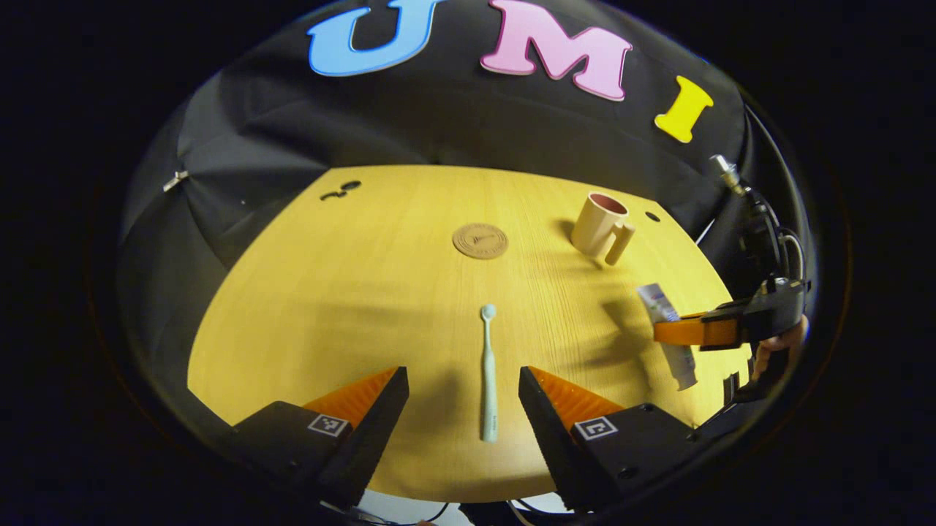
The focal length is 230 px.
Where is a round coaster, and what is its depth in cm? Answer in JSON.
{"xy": [479, 239], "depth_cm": 36.9}
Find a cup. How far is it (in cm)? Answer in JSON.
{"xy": [602, 223], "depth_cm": 31.4}
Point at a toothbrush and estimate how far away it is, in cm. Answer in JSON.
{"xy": [488, 432], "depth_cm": 16.8}
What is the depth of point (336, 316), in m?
0.246
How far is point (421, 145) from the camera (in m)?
0.503
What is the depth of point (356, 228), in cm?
37.0
